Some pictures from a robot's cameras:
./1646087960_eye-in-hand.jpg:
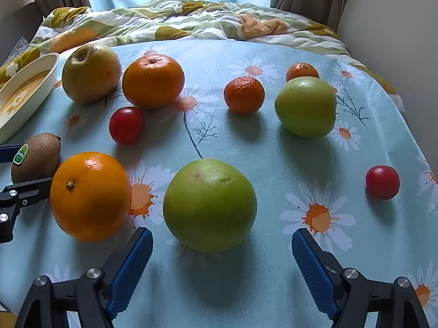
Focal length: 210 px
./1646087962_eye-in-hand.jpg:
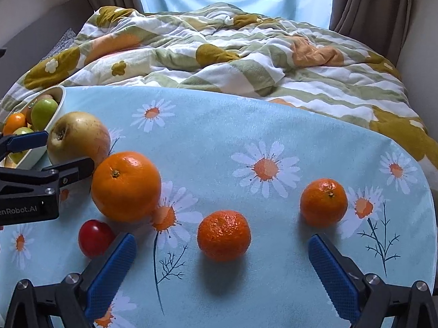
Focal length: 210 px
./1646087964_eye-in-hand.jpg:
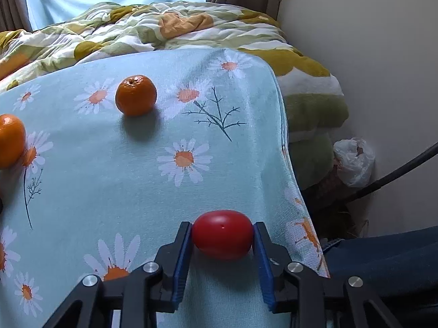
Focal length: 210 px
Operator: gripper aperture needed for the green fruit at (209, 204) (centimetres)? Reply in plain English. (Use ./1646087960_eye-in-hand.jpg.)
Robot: My estimate is 4.8 centimeters.
